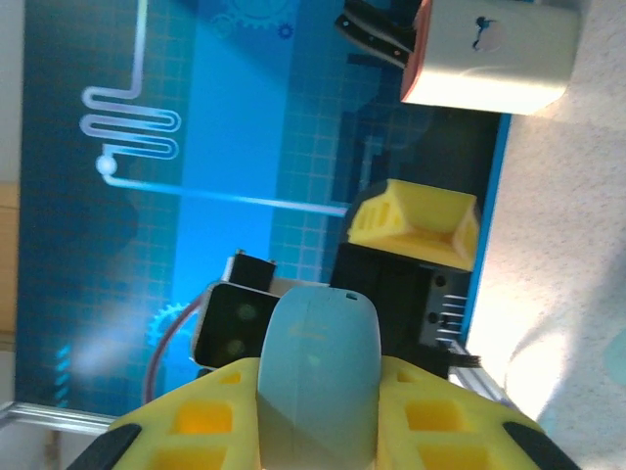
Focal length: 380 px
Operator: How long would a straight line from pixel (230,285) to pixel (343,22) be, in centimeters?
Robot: 55.7 cm.
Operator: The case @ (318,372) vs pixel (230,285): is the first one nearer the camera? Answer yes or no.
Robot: Yes.
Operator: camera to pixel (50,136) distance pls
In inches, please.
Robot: 30.0 in.
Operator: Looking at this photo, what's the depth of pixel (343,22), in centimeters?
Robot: 59.9 cm.
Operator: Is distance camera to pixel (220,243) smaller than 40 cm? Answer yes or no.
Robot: No.
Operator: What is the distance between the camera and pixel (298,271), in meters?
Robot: 0.780 m.
